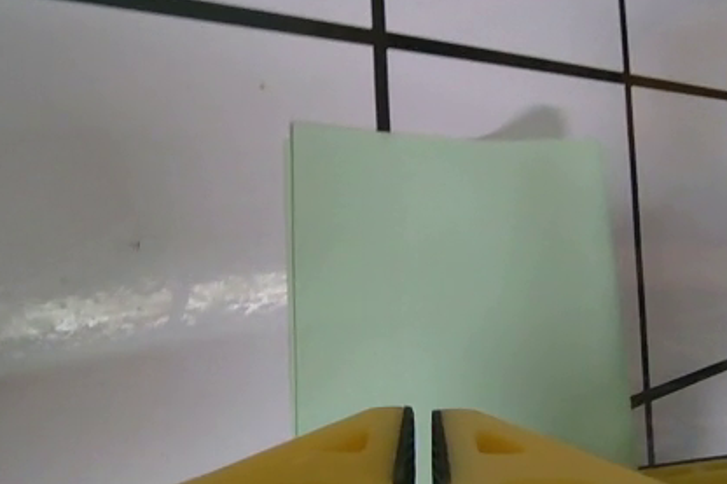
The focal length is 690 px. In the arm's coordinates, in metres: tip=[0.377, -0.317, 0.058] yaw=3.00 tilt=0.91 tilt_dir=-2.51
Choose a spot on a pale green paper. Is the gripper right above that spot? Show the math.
Pale green paper: pixel (455, 269)
Where the gripper would land: (250, 393)
Offset right in the picture: about 0.053 m
Offset up in the picture: about 0.023 m
Picture right, in the arm's axes = (cos(yaw), sin(yaw)) = (cos(3.00), sin(3.00)) = (-0.990, 0.141)
Picture up, in the arm's axes = (-sin(yaw), cos(yaw)) = (-0.141, -0.990)
Move = offset right * picture right + offset up * picture up = 0.053 * (-0.990, 0.141) + 0.023 * (-0.141, -0.990) = (-0.056, -0.015) m
Goal = tip + move = (0.377, -0.317) + (-0.056, -0.015) = (0.321, -0.332) m
Distance to move = sqrt((-0.056)^2 + (-0.015)^2) = 0.058 m
Lined up (within 0.02 m)? 0.058 >= 0.02, so no
